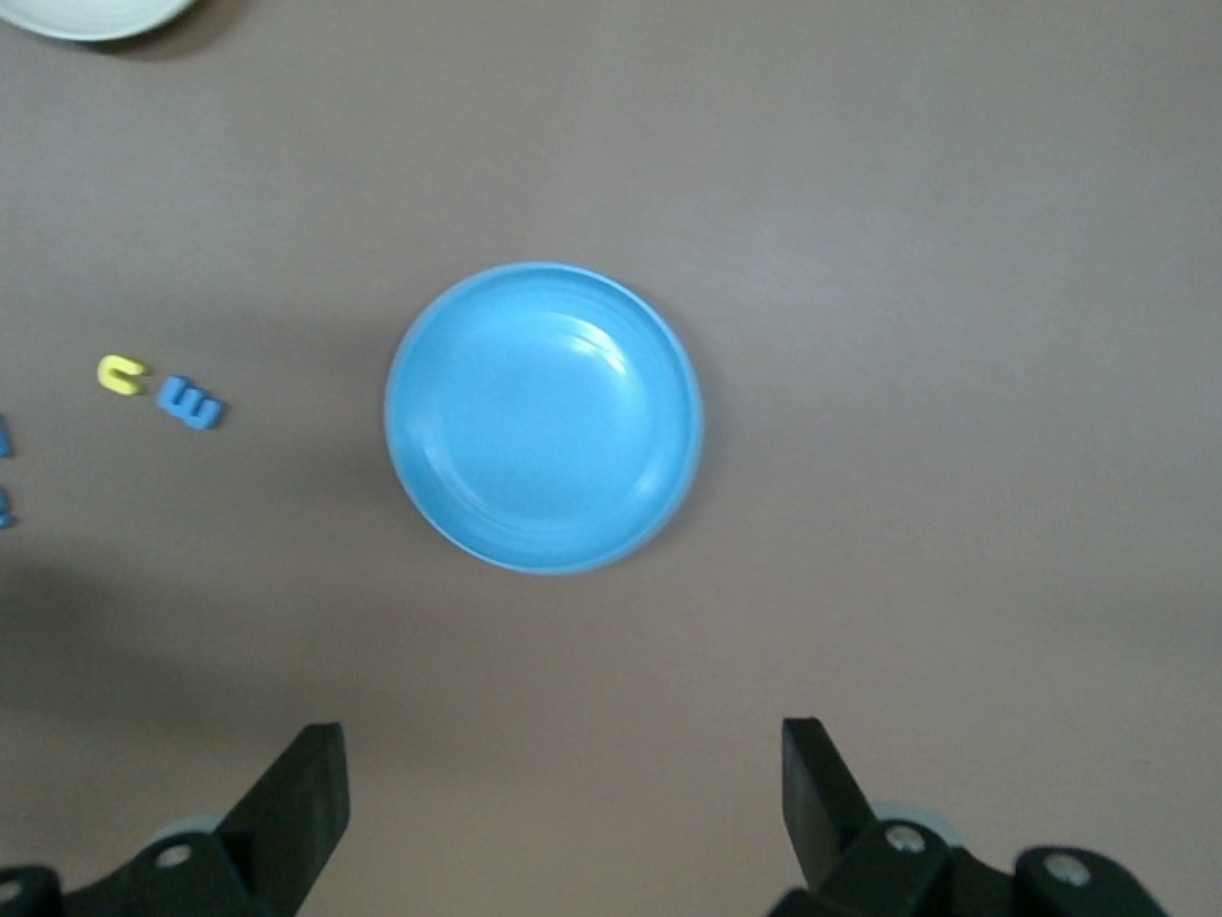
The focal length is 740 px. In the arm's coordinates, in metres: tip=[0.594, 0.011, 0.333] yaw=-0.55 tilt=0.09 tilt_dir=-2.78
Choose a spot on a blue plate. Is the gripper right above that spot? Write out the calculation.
Blue plate: pixel (545, 425)
Where the gripper would land: (620, 460)
Error right in the picture ≈ -0.050 m
Error up in the picture ≈ 0.024 m
Picture right, in the arm's axes = (cos(yaw), sin(yaw)) = (cos(-0.55), sin(-0.55)) = (0.853, -0.523)
Picture up, in the arm's axes = (-sin(yaw), cos(yaw)) = (0.523, 0.853)
Move = error right · picture right + error up · picture up = -0.050 · (0.853, -0.523) + 0.024 · (0.523, 0.853) = (-0.030, 0.047) m
New position = tip + move = (0.594, 0.011) + (-0.030, 0.047) = (0.564, 0.058) m
Distance to move = √((-0.030)² + 0.047²) = 0.056 m
Lined up (within 0.02 m)? 0.056 ≥ 0.02, so no
